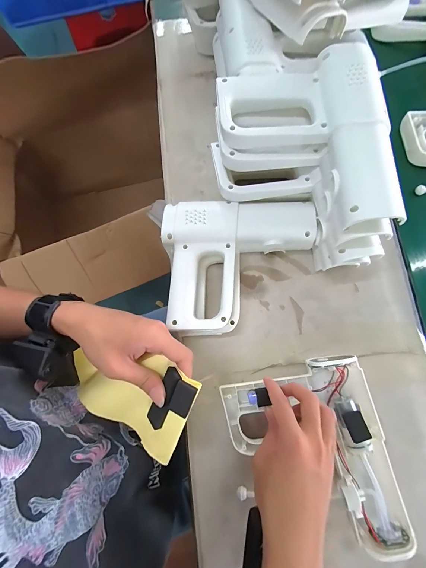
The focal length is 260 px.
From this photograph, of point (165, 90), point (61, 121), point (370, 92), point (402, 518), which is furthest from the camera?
point (61, 121)

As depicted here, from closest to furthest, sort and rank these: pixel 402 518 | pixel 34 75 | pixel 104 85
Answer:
pixel 402 518
pixel 34 75
pixel 104 85

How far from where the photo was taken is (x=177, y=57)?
47.1cm

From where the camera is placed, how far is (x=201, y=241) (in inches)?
14.14

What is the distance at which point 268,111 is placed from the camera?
0.319 m

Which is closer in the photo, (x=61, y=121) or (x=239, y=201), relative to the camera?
(x=239, y=201)

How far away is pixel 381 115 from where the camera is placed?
27.4cm

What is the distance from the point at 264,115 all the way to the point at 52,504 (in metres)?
0.463

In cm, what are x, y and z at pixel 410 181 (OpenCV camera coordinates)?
(32.2, -16.7, 43.0)

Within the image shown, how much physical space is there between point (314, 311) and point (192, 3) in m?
0.525

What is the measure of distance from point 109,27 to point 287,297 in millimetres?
1204

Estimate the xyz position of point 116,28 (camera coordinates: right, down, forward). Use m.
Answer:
(-0.352, -0.935, 0.964)

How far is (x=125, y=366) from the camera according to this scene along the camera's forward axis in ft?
0.859

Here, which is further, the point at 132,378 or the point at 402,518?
the point at 402,518

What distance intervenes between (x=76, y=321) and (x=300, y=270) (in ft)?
1.002

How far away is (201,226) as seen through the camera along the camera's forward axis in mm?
352

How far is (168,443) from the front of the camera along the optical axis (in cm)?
27.1

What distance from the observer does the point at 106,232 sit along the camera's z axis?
0.782m

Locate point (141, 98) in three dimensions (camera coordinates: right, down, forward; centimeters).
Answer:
(-25.6, -66.7, 94.7)

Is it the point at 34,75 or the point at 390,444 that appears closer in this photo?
the point at 390,444

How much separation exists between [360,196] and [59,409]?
0.391 metres

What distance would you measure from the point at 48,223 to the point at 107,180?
327 mm

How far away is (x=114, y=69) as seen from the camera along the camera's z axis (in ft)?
2.611
